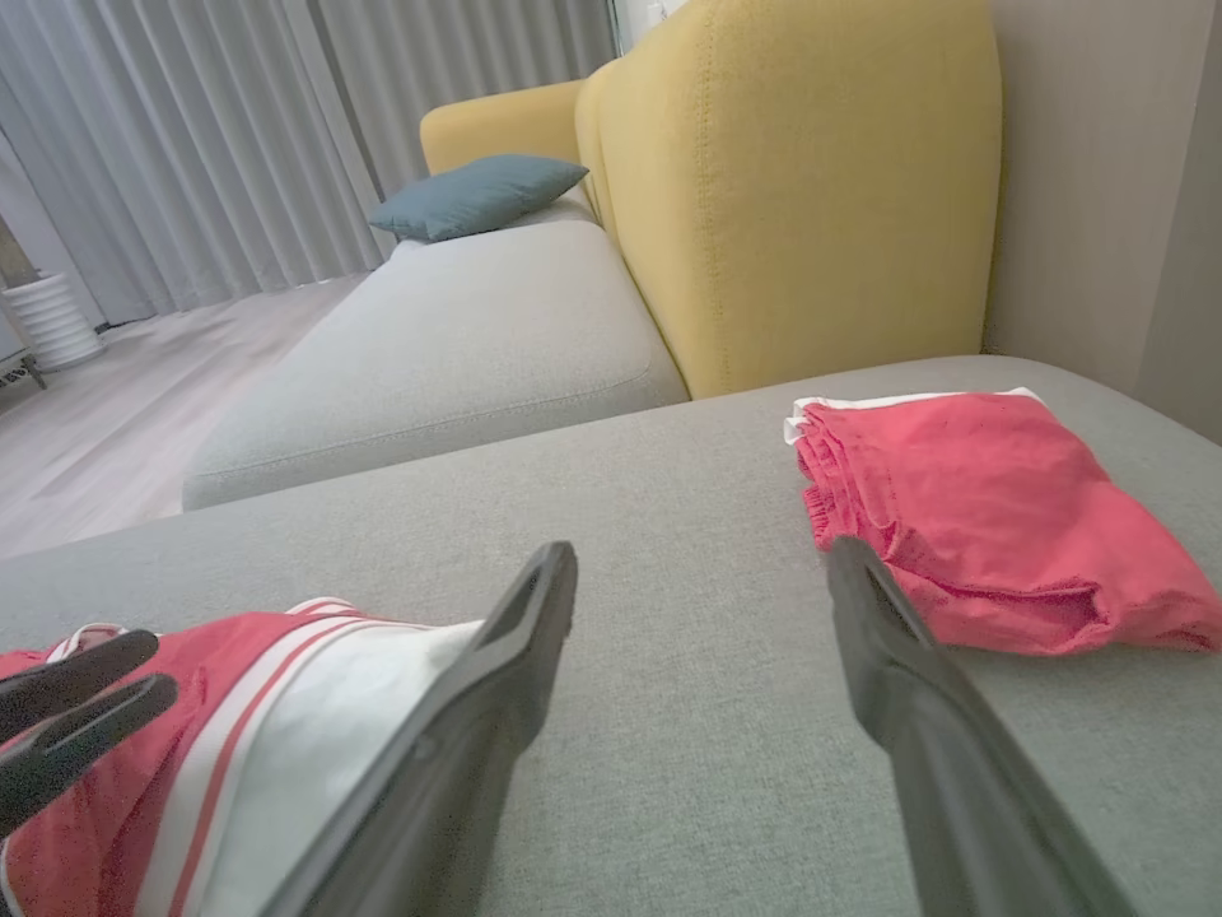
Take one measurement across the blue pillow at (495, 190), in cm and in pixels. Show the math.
Physical size ≈ 53.9 cm
Edge pixels: (385, 229), (573, 164)
Size in the image = √((573 - 385)² + (229 - 164)²) = 199 px
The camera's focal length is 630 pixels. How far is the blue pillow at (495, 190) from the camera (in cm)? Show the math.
Depth = focal length × physical size / size in the image = 630 × 53.9 / 199 = 170.6 cm
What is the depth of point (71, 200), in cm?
302.5
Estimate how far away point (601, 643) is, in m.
0.29
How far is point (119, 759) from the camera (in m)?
0.18
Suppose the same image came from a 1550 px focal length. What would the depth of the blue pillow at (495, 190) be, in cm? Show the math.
Depth = focal length × physical size / size in the image = 1550 × 53.9 / 199 = 419.8 cm
